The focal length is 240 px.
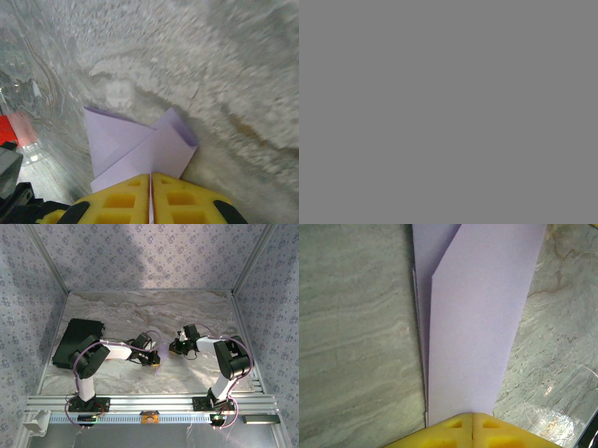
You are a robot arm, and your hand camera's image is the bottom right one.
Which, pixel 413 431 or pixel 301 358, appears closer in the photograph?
pixel 301 358

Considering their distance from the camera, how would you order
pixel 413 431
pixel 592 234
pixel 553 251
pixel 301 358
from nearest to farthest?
pixel 301 358, pixel 413 431, pixel 553 251, pixel 592 234

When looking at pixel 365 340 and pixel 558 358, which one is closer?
pixel 365 340

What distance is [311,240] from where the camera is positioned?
0.044 metres

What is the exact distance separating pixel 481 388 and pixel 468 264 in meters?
0.047

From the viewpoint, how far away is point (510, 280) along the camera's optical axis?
0.272 feet

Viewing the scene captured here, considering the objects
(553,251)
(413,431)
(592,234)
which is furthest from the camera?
(592,234)

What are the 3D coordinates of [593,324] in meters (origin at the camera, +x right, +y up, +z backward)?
(0.106, 0.009, -0.167)

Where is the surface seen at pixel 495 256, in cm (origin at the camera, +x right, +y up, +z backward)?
(1.5, 2.5, -7.4)

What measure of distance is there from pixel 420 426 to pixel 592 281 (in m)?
0.134

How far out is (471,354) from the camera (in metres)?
0.080

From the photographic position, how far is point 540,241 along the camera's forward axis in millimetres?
88

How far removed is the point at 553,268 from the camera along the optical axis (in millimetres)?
104

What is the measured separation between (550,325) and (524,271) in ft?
0.145

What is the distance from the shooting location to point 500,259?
3.00 inches

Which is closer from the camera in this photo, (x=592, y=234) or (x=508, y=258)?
(x=508, y=258)

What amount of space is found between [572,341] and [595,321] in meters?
0.039

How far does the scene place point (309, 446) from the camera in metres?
0.055

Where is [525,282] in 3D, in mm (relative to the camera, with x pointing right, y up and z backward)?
(29, 20, -89)

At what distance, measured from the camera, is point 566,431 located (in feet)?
0.672

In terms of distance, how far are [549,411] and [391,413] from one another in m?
0.126

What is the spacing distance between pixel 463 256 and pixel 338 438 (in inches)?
2.20

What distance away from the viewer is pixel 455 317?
0.070 metres
